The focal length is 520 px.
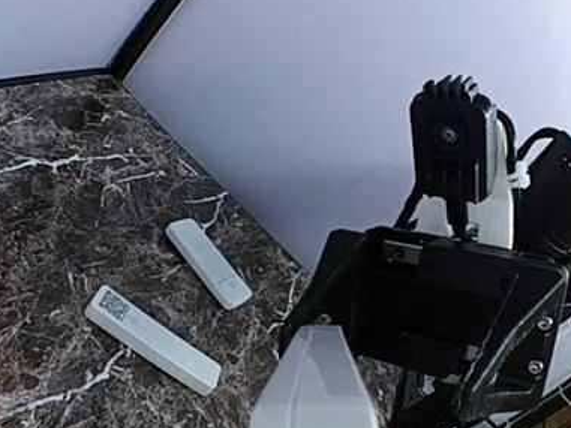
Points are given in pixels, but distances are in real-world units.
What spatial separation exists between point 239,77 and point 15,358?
61.2cm

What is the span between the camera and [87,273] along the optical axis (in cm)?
50.8

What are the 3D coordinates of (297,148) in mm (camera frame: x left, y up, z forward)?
(-20, 109, 860)

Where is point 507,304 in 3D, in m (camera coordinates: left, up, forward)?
(-0.087, -0.035, 0.187)

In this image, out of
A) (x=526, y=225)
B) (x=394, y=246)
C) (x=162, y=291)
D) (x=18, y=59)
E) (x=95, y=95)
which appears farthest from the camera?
(x=95, y=95)

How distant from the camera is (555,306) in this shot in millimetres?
193

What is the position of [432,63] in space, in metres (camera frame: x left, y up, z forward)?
(-0.226, 0.236, 0.756)

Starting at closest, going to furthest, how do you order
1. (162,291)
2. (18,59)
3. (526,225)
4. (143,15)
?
(526,225)
(162,291)
(18,59)
(143,15)

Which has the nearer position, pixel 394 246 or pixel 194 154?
pixel 394 246

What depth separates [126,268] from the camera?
55.3 centimetres

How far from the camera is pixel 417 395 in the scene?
0.769 meters

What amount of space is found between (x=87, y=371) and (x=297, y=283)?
41.3cm

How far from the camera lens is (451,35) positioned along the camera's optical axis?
734mm

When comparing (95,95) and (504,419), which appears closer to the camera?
(95,95)

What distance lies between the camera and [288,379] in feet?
0.233

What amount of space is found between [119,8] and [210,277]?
46.9 centimetres

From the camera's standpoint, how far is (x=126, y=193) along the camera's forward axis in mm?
646

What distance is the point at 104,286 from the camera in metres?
0.483

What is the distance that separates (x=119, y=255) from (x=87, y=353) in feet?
0.482

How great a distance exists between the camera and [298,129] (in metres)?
0.850

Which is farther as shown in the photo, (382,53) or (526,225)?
(382,53)

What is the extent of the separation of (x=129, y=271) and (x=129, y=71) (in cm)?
50.5

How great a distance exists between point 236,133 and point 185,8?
246mm
